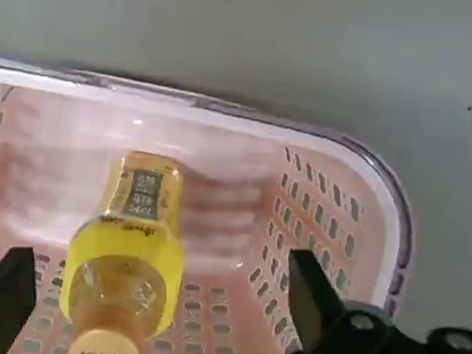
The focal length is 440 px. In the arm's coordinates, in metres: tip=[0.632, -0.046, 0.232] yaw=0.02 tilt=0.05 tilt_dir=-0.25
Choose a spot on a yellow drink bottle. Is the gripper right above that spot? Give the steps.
Yellow drink bottle: at (120, 259)
Where the gripper would land: (170, 134)
Error right in the picture ≈ -0.023 m
Error up in the picture ≈ -0.029 m
Picture right, in the arm's axes = (cos(yaw), sin(yaw)) = (cos(0.02), sin(0.02)) = (1.000, 0.020)
Picture up, in the arm's axes = (-sin(yaw), cos(yaw)) = (-0.020, 1.000)
Move = error right * picture right + error up * picture up = -0.023 * (1.000, 0.020) + (-0.029) * (-0.020, 1.000) = (-0.022, -0.029) m
New position = tip + move = (0.632, -0.046) + (-0.022, -0.029) = (0.610, -0.075) m
Distance to move = sqrt((-0.022)^2 + (-0.029)^2) = 0.036 m
Lined up (within 0.02 m)? 0.036 >= 0.02, so no
